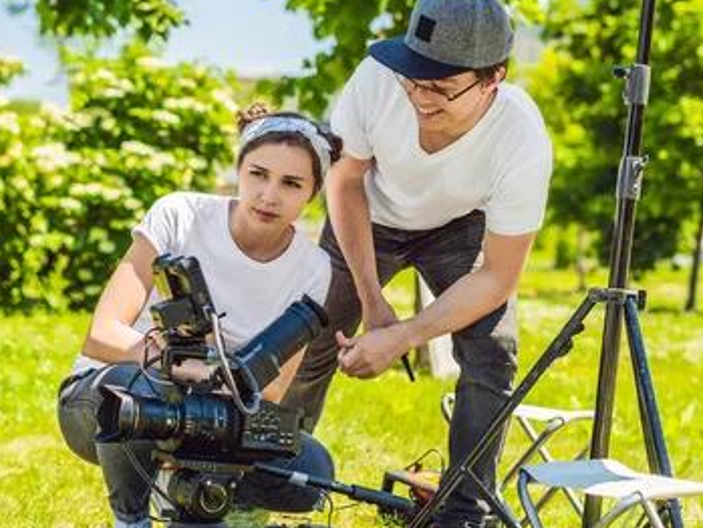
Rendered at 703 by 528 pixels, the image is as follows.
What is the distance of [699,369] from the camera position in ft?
38.1

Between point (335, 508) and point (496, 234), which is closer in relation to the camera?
point (496, 234)

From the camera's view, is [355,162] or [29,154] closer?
[355,162]

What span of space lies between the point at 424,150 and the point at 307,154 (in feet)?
1.71

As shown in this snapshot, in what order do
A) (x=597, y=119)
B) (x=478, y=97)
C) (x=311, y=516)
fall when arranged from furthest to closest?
(x=597, y=119) > (x=311, y=516) > (x=478, y=97)

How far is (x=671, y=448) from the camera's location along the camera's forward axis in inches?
267

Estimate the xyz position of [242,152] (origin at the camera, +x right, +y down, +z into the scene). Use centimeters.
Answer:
(-34, -35, 385)

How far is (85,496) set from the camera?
16.2 feet

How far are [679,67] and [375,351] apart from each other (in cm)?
1898

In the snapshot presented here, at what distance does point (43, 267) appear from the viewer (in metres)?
13.1

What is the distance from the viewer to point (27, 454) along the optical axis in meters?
5.72

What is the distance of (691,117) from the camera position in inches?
816

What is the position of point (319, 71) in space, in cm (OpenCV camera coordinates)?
(-22, -133, 856)

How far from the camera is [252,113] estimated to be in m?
4.19

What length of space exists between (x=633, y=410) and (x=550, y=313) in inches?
392

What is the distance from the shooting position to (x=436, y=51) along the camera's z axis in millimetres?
3699

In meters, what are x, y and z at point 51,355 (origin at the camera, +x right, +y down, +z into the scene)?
(-2.15, 0.66, 8.74)

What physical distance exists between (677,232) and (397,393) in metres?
17.9

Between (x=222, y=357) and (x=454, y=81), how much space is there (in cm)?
120

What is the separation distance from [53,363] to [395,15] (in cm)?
334

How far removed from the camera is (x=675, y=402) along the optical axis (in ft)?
28.6

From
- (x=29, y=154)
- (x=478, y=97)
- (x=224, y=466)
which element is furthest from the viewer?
(x=29, y=154)

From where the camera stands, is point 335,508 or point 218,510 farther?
point 335,508
